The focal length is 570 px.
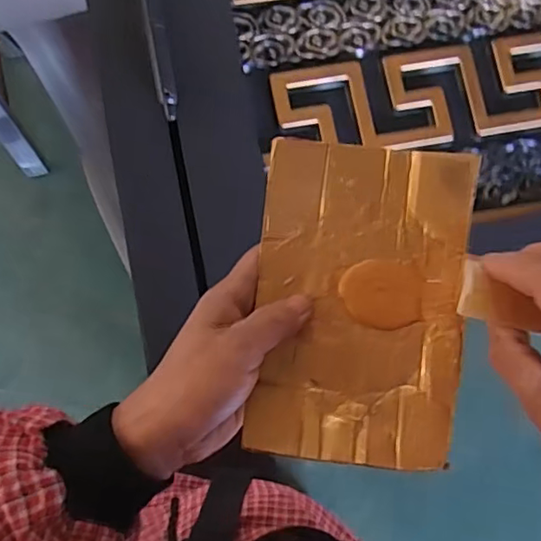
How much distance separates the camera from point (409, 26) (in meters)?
0.575

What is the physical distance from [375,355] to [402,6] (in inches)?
16.31

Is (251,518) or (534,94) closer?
(251,518)

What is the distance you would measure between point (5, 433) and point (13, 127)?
0.991m

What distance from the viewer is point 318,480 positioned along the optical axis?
1.234 metres

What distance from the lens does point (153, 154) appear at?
0.512 m

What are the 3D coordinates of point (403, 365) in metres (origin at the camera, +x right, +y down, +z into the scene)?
(0.072, 0.051, 0.310)

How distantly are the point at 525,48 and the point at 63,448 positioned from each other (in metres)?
0.546

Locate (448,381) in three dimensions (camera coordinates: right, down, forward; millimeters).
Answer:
(94, 59, 304)

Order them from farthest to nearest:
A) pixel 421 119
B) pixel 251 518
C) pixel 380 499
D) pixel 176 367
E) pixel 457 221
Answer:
pixel 380 499, pixel 421 119, pixel 251 518, pixel 457 221, pixel 176 367

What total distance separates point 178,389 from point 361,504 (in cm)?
106.1

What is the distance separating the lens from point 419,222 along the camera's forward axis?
316 millimetres

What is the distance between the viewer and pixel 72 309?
50.88 inches

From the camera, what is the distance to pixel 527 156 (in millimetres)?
563

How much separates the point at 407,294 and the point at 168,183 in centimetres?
27.7

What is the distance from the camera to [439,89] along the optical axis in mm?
563

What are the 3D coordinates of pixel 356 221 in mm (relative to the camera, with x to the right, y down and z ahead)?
(47, -27, 316)

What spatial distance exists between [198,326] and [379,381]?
102mm

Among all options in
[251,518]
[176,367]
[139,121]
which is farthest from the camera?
[139,121]

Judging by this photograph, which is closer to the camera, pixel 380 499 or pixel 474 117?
pixel 474 117

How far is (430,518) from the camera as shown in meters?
1.160

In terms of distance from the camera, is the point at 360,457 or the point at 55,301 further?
the point at 55,301

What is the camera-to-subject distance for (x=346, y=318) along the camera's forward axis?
12.37 inches
